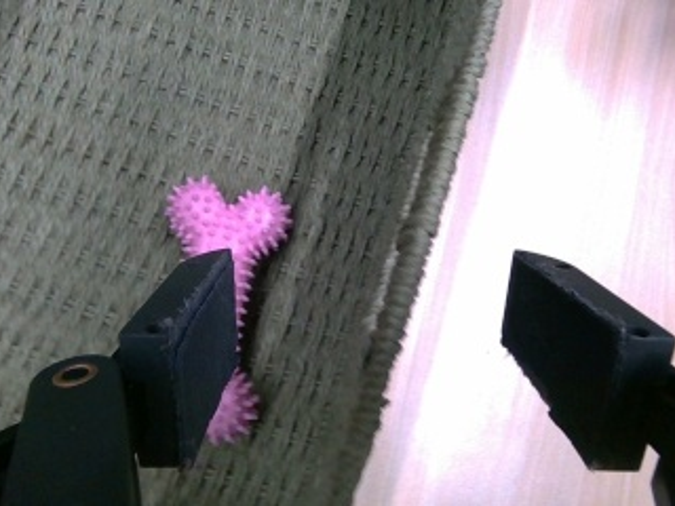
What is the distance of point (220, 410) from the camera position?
0.195m

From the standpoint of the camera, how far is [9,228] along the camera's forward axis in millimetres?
228

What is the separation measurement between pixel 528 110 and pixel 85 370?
0.267 metres

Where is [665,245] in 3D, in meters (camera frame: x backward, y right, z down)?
(-0.261, 0.186, -0.004)

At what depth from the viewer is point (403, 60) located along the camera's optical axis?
25.8cm

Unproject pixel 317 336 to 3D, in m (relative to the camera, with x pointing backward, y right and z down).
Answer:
(-0.232, -0.010, 0.042)

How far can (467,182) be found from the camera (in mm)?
256

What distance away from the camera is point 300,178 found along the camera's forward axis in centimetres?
24.3

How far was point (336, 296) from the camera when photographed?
235 millimetres

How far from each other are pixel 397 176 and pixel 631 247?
139 millimetres

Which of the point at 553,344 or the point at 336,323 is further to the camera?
the point at 336,323

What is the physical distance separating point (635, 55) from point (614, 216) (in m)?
0.103

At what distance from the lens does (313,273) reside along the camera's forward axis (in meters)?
0.236

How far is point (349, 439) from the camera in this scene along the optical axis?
4.95 inches

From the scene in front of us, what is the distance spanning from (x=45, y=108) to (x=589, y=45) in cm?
31.3

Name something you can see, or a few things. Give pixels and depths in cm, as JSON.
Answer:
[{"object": "pink spiky bone toy", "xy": [228, 226], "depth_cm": 20.7}]

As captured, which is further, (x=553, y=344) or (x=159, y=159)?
(x=159, y=159)
